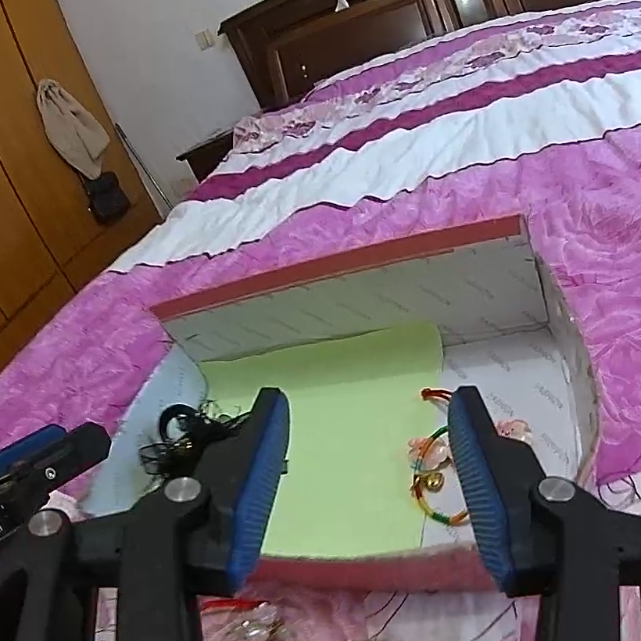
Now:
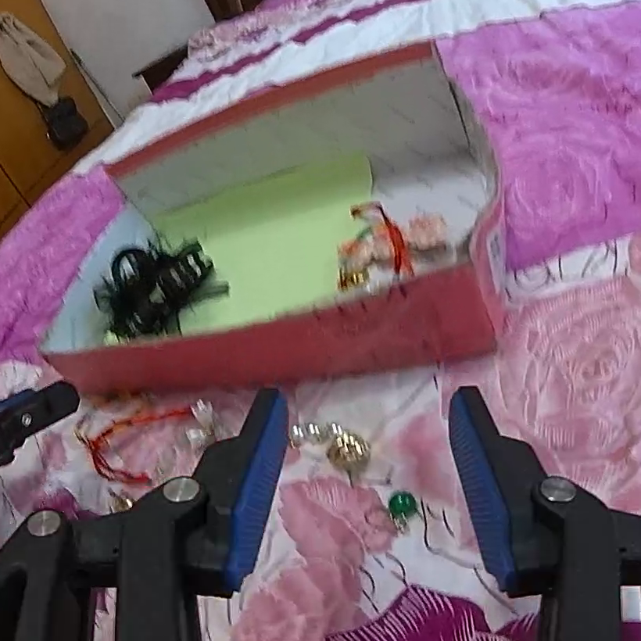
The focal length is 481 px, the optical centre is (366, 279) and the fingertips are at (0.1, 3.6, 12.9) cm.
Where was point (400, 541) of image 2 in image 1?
out of view
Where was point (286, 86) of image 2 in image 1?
[355, 249]
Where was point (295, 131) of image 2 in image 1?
[362, 297]
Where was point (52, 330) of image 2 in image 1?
[94, 485]
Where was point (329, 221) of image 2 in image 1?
[396, 397]
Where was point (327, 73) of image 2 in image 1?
[401, 240]
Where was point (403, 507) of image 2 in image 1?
out of view
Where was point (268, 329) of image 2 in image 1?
[345, 564]
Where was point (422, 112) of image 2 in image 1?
[502, 287]
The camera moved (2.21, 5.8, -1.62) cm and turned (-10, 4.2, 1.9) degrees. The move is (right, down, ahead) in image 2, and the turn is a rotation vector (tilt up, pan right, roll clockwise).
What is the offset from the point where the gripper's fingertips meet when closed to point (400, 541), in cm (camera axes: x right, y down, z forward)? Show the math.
Same point in image 1: out of view, so can't triangulate
Depth ≈ 14.5 cm
Right of the camera ≈ 1.2 cm
Down from the camera ≈ 8.9 cm
From the fingertips = (right, down, depth) − fingertips = (1.2, 8.9, 14.5) − (0.1, 3.6, 12.9) = (1.1, 5.3, 1.6) cm
Between the fingers? no
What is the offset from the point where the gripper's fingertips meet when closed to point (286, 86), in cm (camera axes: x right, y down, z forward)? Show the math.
Same point in image 1: (355, 249)
Lens distortion: too large to triangulate
Depth ≈ 27.6 cm
Right of the camera ≈ -4.9 cm
Down from the camera ≈ -11.9 cm
From the fingertips = (right, down, depth) − fingertips = (-4.9, -11.9, 27.6) − (0.1, 3.6, 12.9) = (-5.0, -15.5, 14.7) cm
Between the fingers? no
